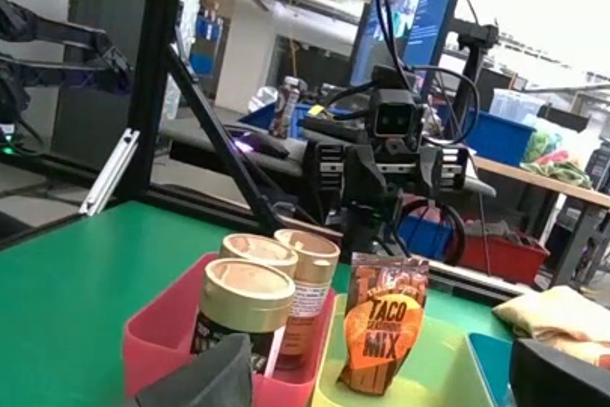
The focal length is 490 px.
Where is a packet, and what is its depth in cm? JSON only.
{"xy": [389, 278], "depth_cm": 38.6}
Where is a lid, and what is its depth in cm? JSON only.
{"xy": [320, 252], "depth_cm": 44.4}
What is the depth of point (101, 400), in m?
0.33
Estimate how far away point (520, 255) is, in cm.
250.1
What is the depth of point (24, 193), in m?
0.66
